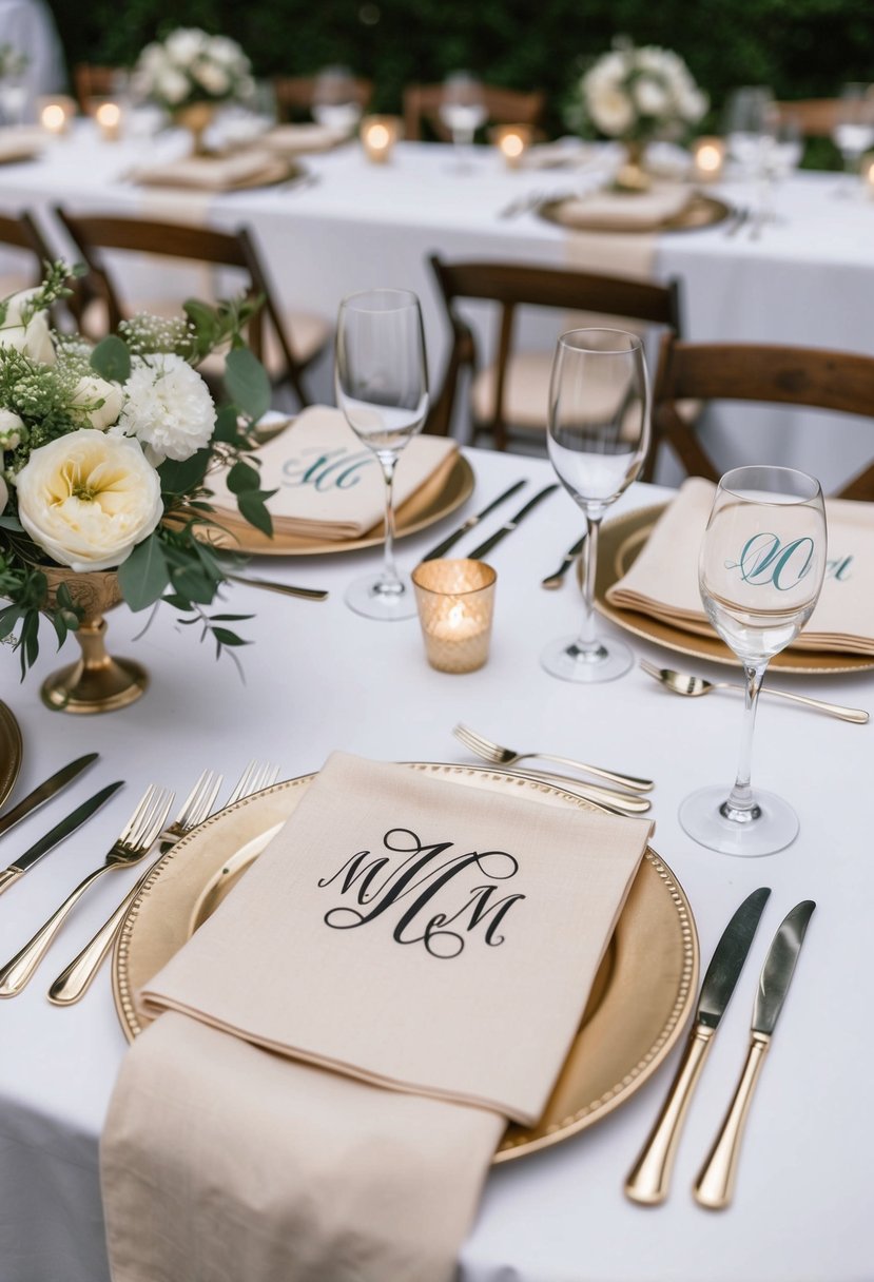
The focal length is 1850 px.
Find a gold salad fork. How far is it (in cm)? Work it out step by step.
Location: (167, 838)
Endpoints: (52, 1001), (251, 761)
Size in the image = √((251 - 52)² + (1001 - 761)²) = 312 px
True size ≈ 17.9 cm
Depth = focal length × true size / size in the image = 1850 × 17.9 / 312 = 106.1 cm
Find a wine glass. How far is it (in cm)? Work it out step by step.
Location: (756, 628)
Endpoints: (733, 852), (772, 467)
Size in the image = √((772 - 733)² + (852 - 467)²) = 387 px
True size ≈ 22.3 cm
Depth = focal length × true size / size in the image = 1850 × 22.3 / 387 = 106.6 cm
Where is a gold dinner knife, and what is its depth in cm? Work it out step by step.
Location: (695, 1052)
Endpoints: (641, 1202), (761, 886)
Size in the image = √((761 - 641)² + (1202 - 886)²) = 338 px
True size ≈ 17.5 cm
Depth = focal length × true size / size in the image = 1850 × 17.5 / 338 = 95.8 cm
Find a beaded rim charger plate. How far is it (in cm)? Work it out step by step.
Location: (616, 997)
Endpoints: (149, 879), (687, 1008)
Size in the image = √((687 - 149)² + (1008 - 879)²) = 553 px
True size ≈ 30.1 cm
Depth = focal length × true size / size in the image = 1850 × 30.1 / 553 = 100.7 cm
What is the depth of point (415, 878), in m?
1.040
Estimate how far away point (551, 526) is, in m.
1.523
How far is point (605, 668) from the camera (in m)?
1.297
